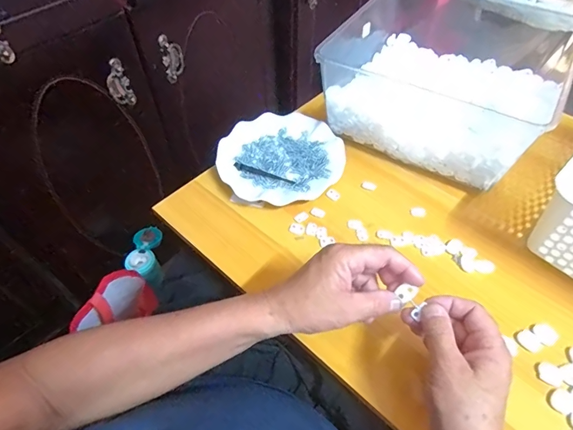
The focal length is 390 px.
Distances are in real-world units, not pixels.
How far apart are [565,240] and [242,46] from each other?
2.257ft

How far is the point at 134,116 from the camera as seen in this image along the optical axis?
72.8cm

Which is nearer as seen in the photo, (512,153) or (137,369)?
(137,369)

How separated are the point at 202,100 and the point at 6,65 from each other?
0.373 m

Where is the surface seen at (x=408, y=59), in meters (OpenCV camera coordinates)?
(0.217, -0.277, 0.696)

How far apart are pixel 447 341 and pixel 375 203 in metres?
0.247

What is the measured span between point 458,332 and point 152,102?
0.655 m

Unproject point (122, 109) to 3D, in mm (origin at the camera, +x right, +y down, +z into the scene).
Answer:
(-295, -189, 702)

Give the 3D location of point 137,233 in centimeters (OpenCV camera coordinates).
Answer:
(-32.3, 4.1, 85.1)

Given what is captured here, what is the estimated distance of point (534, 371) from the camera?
15.72 inches

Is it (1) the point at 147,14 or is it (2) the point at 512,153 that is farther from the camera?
(1) the point at 147,14

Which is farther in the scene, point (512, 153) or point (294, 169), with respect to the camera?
point (294, 169)

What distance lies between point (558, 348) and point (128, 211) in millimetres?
756

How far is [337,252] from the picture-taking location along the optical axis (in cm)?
35.0

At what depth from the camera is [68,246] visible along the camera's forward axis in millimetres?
774

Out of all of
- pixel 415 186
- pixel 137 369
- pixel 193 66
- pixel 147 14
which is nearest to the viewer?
pixel 137 369

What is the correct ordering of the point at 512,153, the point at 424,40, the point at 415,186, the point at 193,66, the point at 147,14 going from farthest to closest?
1. the point at 424,40
2. the point at 193,66
3. the point at 147,14
4. the point at 415,186
5. the point at 512,153

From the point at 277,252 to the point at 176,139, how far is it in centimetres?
45.5

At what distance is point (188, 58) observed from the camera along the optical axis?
76.9 centimetres

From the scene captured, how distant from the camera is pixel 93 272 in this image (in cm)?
82.0

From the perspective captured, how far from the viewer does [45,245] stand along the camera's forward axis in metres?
0.744

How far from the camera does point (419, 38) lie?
49.97 inches

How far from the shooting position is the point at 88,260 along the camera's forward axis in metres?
0.807
